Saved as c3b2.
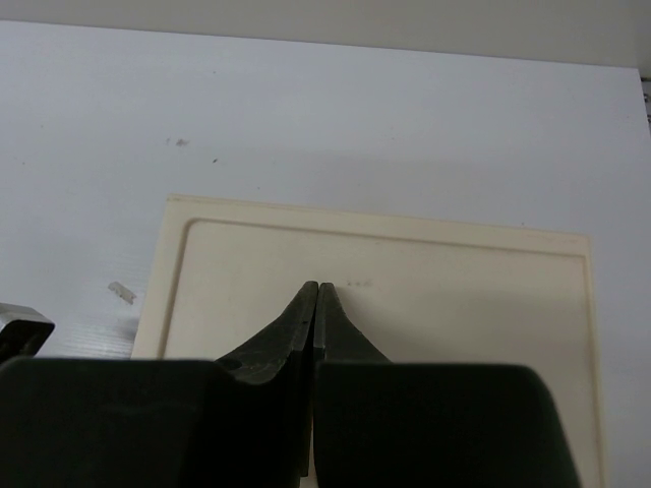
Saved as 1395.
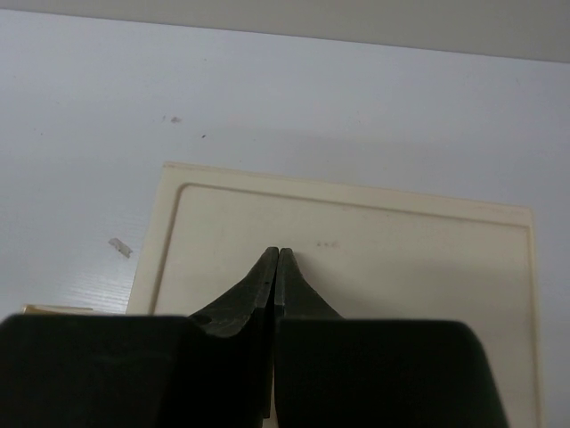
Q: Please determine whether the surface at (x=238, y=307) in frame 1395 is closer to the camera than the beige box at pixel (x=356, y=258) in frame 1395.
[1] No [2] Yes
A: 2
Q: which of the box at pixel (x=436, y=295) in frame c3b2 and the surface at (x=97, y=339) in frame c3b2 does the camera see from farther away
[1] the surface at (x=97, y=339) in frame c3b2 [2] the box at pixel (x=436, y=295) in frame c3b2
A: 1
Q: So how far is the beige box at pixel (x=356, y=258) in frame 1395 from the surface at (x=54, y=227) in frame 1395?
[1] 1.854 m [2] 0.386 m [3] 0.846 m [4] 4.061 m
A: 2
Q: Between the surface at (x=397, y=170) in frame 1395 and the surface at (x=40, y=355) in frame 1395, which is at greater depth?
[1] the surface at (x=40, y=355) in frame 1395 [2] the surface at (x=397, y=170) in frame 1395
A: 2
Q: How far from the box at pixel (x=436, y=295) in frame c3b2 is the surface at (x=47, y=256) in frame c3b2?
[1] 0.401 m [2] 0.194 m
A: 1
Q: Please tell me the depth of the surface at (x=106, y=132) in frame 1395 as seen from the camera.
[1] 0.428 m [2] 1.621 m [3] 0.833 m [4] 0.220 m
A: 1
